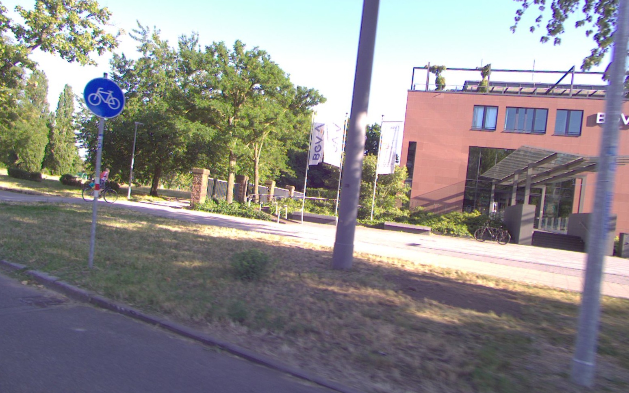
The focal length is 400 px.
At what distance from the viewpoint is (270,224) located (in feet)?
59.8

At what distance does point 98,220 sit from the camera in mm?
12300

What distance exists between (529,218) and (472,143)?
15.3 meters

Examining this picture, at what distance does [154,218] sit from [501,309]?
41.8 feet

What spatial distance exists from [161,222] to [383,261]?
8322 millimetres

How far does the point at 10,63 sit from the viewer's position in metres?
18.5

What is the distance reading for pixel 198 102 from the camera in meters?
19.2

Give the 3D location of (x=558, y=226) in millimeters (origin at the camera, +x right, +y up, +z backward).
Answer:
(18875, -2217, -31051)

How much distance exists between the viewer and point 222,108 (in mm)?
20219

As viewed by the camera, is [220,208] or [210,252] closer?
[210,252]

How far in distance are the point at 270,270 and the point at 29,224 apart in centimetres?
724

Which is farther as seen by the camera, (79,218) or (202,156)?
(202,156)

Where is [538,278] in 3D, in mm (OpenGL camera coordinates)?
(5575, -1956, -9927)

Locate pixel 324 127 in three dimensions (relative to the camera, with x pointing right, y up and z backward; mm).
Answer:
(619, 4160, -25114)

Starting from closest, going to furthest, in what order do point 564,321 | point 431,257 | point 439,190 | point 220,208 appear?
1. point 564,321
2. point 431,257
3. point 220,208
4. point 439,190

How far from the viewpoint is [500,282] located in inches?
346

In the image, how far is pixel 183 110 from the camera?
20920 mm

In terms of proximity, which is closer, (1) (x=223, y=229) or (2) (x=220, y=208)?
(1) (x=223, y=229)

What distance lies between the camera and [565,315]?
20.7ft

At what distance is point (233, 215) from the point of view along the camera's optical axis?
20.7 metres

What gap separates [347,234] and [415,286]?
5.51ft

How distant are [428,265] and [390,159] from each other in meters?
13.9

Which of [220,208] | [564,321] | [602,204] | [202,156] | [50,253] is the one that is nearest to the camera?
[602,204]
